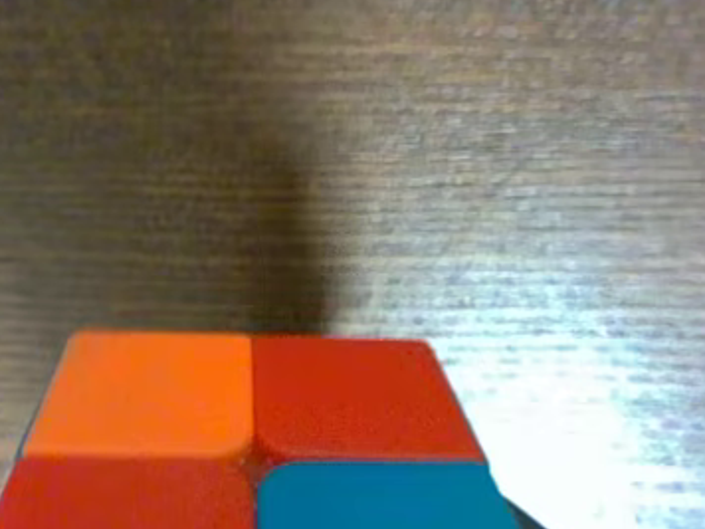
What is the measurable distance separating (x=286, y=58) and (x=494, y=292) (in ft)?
0.19

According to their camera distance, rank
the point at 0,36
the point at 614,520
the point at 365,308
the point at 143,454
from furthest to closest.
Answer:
the point at 614,520 > the point at 365,308 > the point at 0,36 > the point at 143,454

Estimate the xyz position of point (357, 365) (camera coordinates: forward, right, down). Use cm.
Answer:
(8.5, 0.0, 1.3)

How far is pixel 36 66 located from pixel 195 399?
0.07 metres

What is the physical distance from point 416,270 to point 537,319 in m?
0.03

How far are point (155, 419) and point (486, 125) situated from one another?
75 millimetres

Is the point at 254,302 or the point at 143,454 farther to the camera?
the point at 254,302

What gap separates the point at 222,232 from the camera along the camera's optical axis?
0.11 meters

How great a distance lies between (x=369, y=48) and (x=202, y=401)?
0.07m

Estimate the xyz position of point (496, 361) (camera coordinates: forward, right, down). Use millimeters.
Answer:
(129, 27, 18)

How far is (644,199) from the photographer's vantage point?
0.12 m

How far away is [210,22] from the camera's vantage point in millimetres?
103

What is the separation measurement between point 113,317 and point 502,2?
87 millimetres

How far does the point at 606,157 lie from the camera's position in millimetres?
119

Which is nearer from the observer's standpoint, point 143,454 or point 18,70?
point 143,454

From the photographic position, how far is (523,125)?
0.12 meters

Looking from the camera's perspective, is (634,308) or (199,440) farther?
(634,308)

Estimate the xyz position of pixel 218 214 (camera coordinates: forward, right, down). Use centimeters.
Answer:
(11.3, -2.4, -0.9)

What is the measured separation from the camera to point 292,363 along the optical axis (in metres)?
0.08

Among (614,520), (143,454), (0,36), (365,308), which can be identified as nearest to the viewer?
(143,454)

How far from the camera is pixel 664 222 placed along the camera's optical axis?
0.407ft

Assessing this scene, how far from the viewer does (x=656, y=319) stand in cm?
13.0

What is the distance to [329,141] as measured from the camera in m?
0.11
